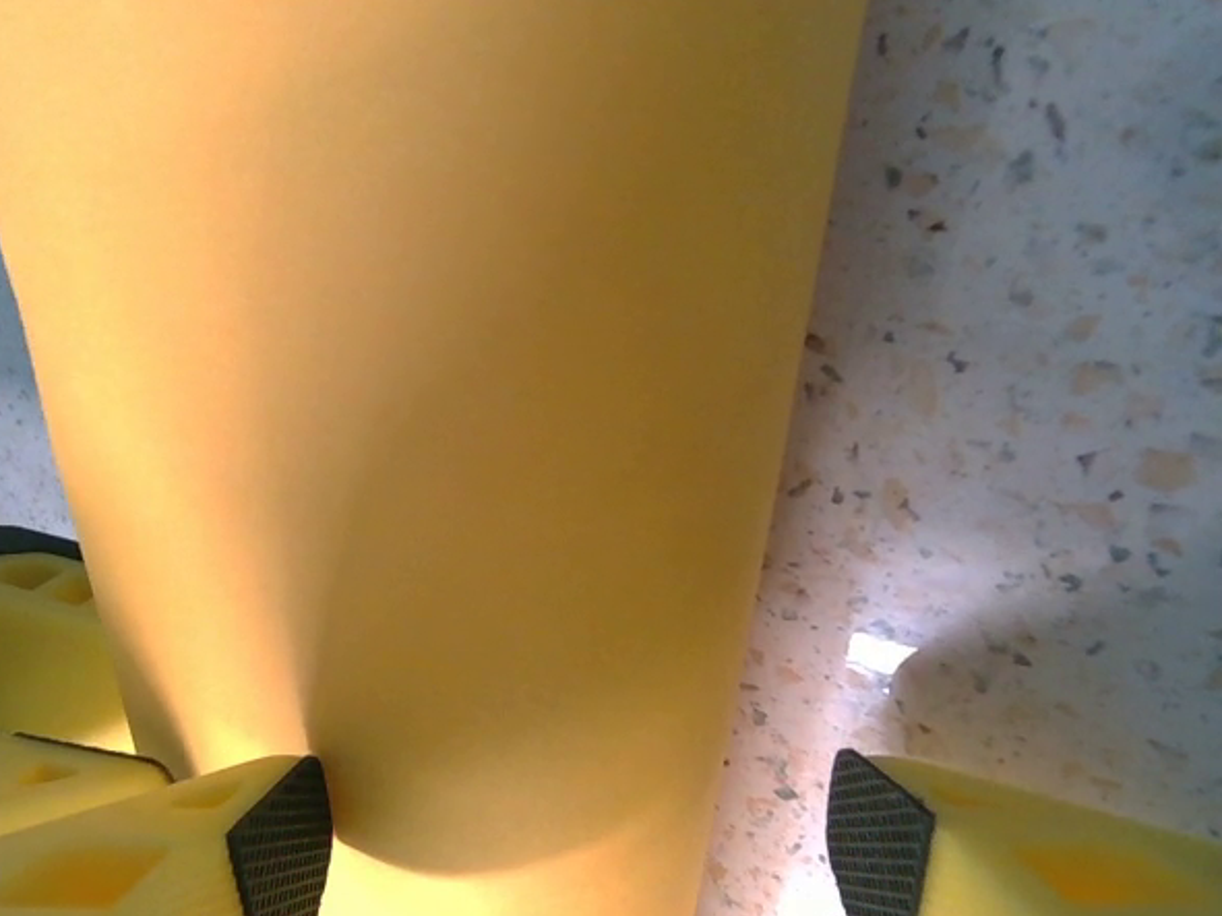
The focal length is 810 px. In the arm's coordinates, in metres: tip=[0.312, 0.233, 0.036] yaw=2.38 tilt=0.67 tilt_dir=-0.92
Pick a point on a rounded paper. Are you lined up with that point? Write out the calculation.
Rounded paper: at (420, 404)
Where the gripper would land if lowered vertically: (579, 794)
Error right in the image ≈ -0.006 m
Error up in the image ≈ 0.048 m
Image right, in the arm's axes = (cos(yaw), sin(yaw)) = (cos(2.38), sin(2.38)) = (-0.724, 0.690)
Image up, in the arm's axes = (-sin(yaw), cos(yaw)) = (-0.690, -0.724)
Move = error right · image right + error up · image up = -0.006 · (-0.724, 0.690) + 0.048 · (-0.690, -0.724) = (-0.029, -0.039) m
New position = tip + move = (0.312, 0.233) + (-0.029, -0.039) = (0.283, 0.194) m
Length of the move = √((-0.029)² + (-0.039)²) = 0.049 m
Lined up (within 0.02 m)? 0.049 ≥ 0.02, so no
